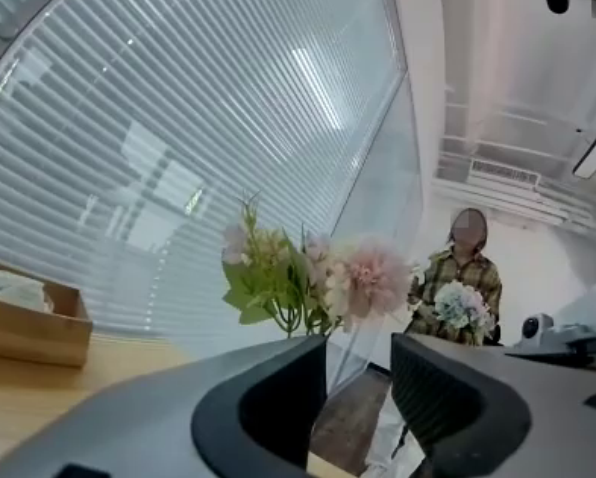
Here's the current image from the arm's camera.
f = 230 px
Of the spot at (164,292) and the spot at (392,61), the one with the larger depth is the spot at (392,61).
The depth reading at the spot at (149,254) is 18.4 inches.
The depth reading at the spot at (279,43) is 19.9 inches.
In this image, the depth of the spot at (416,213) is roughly 93.6 inches.
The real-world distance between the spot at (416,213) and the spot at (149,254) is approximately 100.6 inches.
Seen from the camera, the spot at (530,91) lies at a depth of 49.7 inches.
